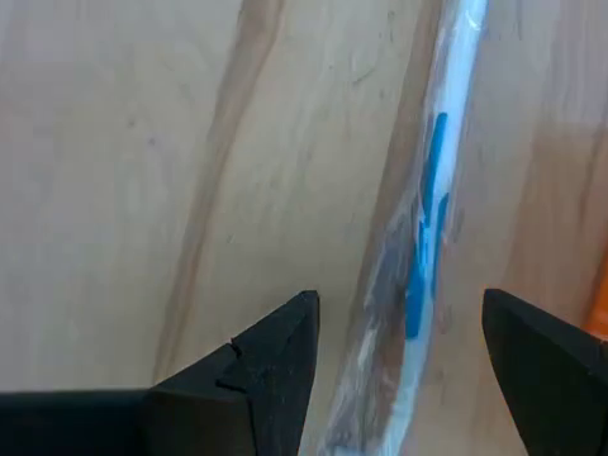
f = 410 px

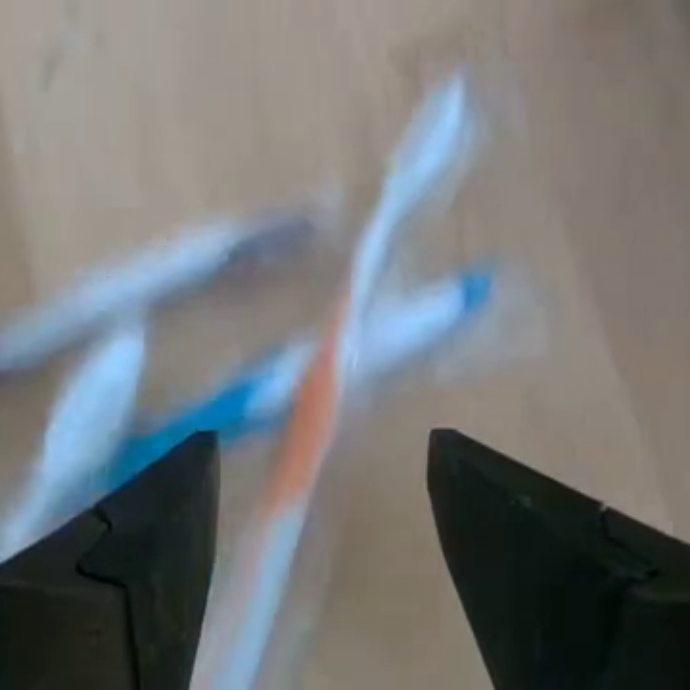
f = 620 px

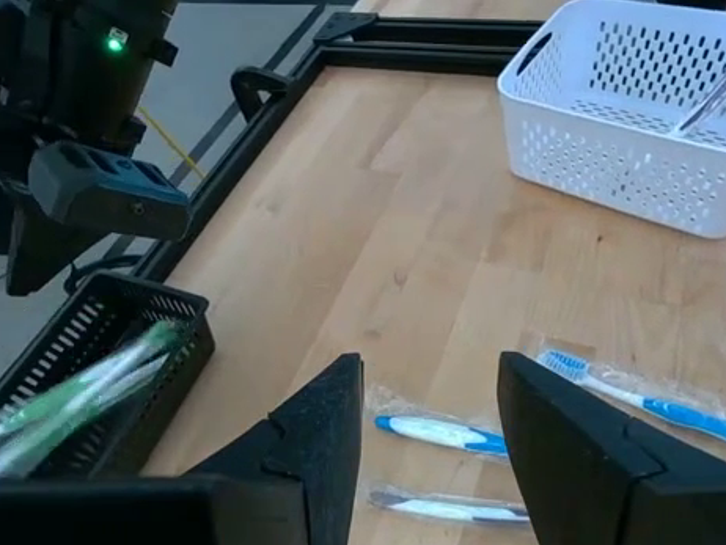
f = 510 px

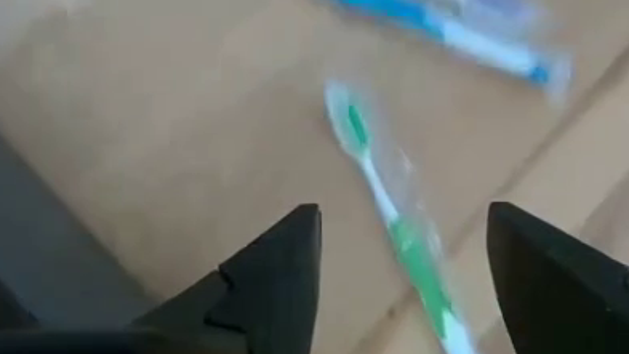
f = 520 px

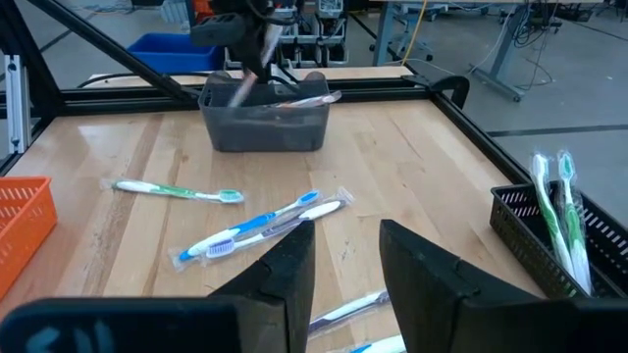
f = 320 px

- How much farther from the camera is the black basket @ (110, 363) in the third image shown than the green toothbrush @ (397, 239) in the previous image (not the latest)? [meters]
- 0.122 m.
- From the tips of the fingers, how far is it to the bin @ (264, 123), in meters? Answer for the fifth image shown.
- 0.386 m.
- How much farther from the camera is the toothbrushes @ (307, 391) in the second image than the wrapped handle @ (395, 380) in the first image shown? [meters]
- 0.031 m.
